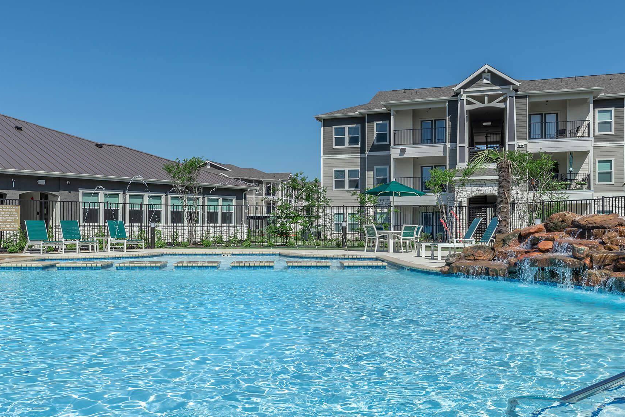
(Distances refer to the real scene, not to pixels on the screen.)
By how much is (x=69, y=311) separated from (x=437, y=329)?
5.54 metres

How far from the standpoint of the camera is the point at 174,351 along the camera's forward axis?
16.6ft

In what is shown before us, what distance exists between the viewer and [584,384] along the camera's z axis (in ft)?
12.9

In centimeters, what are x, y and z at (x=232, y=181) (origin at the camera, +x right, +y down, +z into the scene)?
(-483, -160, 2860)

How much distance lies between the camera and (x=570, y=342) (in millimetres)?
5431

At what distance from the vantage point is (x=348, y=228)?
25.6m

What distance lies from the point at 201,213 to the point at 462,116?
50.2ft

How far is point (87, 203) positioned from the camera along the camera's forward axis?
21598mm

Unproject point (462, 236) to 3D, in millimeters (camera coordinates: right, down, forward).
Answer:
(8101, 1570, 25828)

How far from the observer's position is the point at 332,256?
1565 centimetres

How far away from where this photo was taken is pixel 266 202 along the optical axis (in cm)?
3257

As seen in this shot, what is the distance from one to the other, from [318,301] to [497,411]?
16.5 feet

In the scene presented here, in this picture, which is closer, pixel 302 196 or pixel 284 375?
pixel 284 375

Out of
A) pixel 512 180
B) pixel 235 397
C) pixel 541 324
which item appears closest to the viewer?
pixel 235 397

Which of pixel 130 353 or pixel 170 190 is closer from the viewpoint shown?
pixel 130 353

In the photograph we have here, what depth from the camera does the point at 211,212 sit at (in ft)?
85.4

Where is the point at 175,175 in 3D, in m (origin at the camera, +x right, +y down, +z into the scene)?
(-6.29, -1.49, 21.61)

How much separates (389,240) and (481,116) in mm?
15471

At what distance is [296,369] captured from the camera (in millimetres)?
4454

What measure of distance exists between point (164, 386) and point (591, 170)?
1075 inches

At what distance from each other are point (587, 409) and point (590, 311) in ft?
15.2

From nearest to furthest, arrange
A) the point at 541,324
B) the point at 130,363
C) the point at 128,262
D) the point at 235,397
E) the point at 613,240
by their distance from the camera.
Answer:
the point at 235,397
the point at 130,363
the point at 541,324
the point at 613,240
the point at 128,262

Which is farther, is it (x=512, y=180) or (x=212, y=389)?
(x=512, y=180)
